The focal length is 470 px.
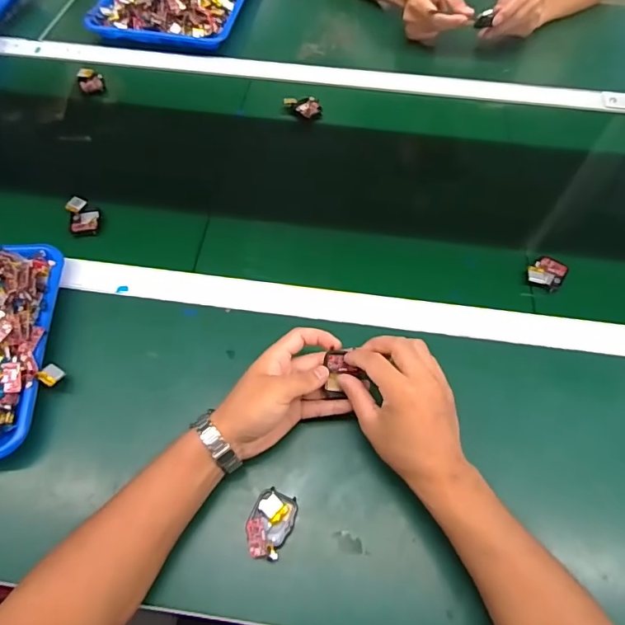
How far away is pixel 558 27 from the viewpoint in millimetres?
950

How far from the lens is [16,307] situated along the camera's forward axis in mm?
484

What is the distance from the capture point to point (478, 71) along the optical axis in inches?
32.41

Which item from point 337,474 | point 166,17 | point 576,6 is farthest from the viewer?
point 576,6

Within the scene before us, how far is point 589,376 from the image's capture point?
502 millimetres

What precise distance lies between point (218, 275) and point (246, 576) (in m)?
0.337

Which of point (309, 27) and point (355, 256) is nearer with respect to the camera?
point (355, 256)

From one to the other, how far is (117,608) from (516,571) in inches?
12.04

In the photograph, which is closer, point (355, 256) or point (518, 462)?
point (518, 462)

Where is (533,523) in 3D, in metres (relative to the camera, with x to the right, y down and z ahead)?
(0.205, 0.195, 0.432)

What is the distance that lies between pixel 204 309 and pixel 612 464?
453 mm

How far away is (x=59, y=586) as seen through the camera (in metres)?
0.341

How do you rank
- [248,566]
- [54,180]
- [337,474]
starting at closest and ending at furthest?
1. [248,566]
2. [337,474]
3. [54,180]

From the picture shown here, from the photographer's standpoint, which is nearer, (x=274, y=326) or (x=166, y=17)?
(x=274, y=326)

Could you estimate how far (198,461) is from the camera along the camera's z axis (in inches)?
15.43

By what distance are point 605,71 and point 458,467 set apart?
957 millimetres

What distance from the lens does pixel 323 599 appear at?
39.9 centimetres

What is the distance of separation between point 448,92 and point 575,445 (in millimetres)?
573

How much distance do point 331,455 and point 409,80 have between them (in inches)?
24.86

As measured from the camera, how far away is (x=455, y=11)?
74.3 centimetres

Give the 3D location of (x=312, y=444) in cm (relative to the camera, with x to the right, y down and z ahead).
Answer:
(0.0, 13.0, 46.2)

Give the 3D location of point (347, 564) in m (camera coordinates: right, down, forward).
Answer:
(0.031, 0.223, 0.411)

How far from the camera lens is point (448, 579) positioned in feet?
1.339
